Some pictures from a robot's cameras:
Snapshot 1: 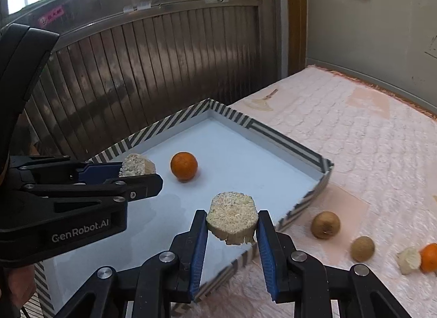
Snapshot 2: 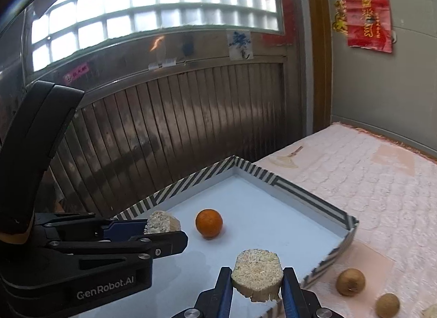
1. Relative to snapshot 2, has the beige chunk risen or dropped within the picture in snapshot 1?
Risen.
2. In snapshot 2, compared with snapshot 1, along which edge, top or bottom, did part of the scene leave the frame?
Bottom.
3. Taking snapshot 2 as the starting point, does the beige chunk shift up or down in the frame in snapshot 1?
Up.
